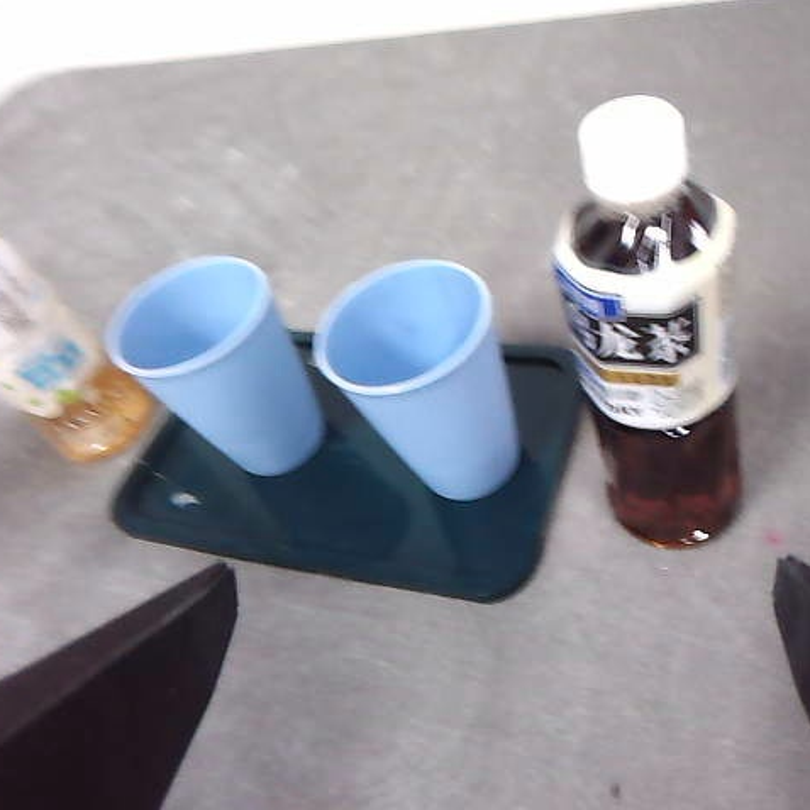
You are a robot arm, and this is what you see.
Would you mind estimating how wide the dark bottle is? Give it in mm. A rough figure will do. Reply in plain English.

In reality, the dark bottle is 53 millimetres wide.

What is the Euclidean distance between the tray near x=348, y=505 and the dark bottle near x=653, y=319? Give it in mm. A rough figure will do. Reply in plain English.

A straight line from the tray to the dark bottle would be 237 millimetres long.

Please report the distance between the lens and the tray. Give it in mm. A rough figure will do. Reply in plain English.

In this image, the depth of the tray is roughly 422 millimetres.

